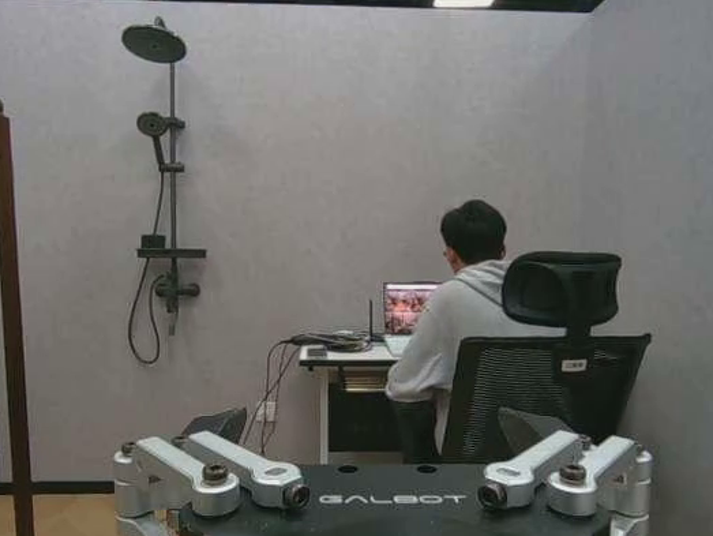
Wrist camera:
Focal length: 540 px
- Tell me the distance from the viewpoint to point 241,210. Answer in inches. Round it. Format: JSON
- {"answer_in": 93}
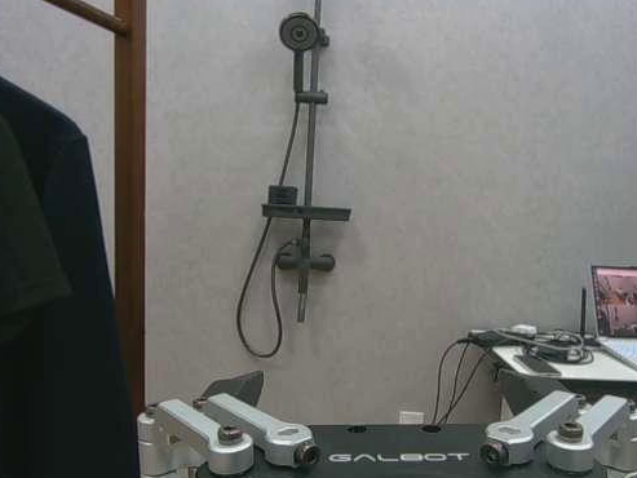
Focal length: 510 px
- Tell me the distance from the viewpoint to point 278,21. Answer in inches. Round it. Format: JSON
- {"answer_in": 66}
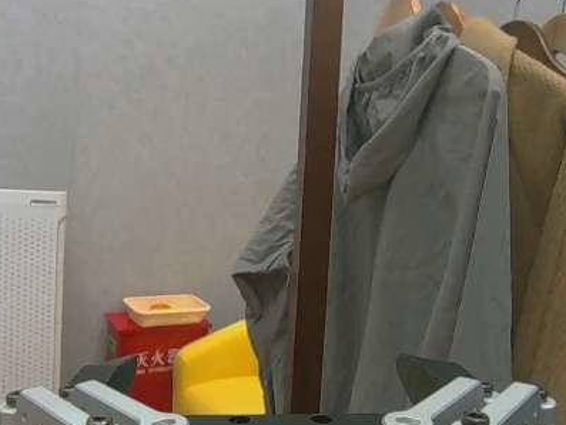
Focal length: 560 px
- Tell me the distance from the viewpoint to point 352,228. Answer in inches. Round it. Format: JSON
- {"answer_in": 25}
